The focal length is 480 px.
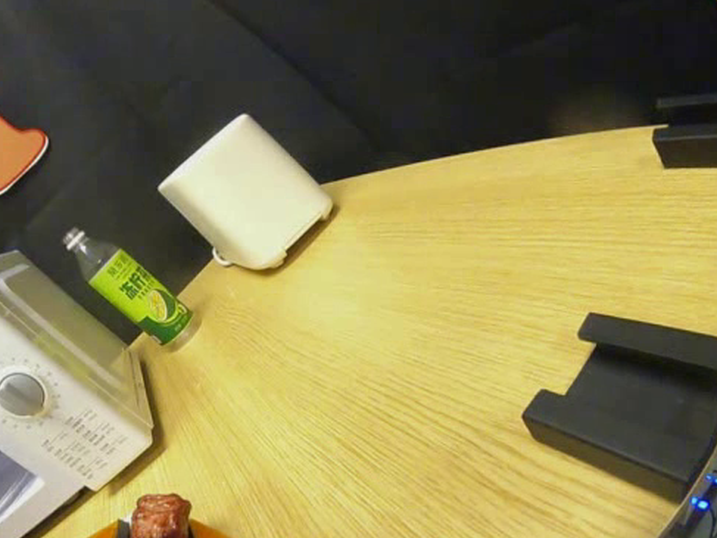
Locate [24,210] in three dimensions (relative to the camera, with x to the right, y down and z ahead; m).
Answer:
(-0.539, -0.128, 0.631)

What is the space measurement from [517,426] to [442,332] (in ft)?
0.328

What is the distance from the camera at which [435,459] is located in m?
0.212

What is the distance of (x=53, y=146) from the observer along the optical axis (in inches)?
25.70

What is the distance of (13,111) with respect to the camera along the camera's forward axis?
2.004ft

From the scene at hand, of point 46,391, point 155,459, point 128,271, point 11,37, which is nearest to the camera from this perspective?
point 46,391

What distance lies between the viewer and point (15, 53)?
23.69 inches

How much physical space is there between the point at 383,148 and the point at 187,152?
1.278 feet

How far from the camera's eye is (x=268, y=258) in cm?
50.8

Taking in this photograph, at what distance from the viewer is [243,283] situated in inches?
23.69

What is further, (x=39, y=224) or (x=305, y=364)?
(x=39, y=224)

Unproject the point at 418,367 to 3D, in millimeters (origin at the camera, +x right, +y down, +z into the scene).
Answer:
(39, 64, 277)

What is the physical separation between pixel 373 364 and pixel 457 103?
67.3 centimetres

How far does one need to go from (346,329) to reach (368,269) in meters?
0.080

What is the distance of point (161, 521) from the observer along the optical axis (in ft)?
0.350

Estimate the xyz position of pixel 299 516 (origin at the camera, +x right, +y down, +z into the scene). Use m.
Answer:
(-0.019, 0.145, 0.217)

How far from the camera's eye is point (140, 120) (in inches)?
28.69

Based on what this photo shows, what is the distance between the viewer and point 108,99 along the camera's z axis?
69.7cm

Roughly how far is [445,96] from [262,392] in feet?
2.275

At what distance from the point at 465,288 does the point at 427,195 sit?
17.6cm

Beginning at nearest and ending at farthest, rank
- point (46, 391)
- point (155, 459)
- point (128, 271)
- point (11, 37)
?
point (46, 391)
point (155, 459)
point (128, 271)
point (11, 37)

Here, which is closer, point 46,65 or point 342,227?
point 342,227

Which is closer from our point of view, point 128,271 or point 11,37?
point 128,271
